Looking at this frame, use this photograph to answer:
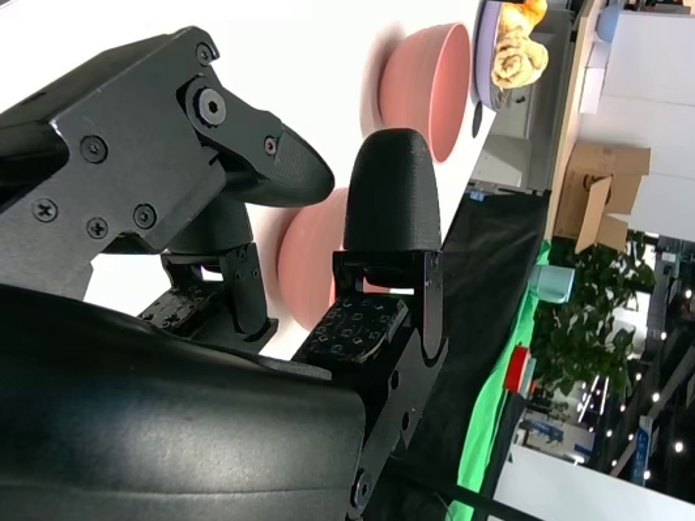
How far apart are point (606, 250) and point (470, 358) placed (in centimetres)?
279.7

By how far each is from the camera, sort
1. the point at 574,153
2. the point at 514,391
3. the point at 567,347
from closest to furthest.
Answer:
1. the point at 514,391
2. the point at 574,153
3. the point at 567,347

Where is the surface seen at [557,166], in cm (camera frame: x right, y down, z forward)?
(74.4, -33.4, 179.0)

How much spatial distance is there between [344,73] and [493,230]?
0.79 m

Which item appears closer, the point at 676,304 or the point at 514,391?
the point at 514,391

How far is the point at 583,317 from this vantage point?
3483 mm

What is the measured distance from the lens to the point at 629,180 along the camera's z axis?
1.96 metres

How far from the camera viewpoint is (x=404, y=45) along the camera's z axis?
0.44m

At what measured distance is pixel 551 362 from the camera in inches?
139.17

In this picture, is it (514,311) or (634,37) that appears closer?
(514,311)

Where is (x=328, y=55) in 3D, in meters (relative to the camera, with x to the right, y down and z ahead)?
(-0.013, -0.145, 0.368)

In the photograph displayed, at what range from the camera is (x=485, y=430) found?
110.5 centimetres

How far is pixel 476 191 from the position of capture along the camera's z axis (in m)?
1.17

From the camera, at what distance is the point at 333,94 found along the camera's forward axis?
1.279ft

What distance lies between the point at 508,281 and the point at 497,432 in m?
0.45

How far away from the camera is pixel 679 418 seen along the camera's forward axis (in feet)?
16.58

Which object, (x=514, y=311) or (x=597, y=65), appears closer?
(x=514, y=311)

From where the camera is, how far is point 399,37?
0.48 m

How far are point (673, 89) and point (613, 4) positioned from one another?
0.40m

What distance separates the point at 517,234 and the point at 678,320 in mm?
4589

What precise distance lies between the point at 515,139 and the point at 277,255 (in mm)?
1713

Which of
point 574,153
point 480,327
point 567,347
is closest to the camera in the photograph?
point 480,327

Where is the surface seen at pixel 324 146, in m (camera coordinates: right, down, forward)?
(-0.017, -0.086, 0.393)
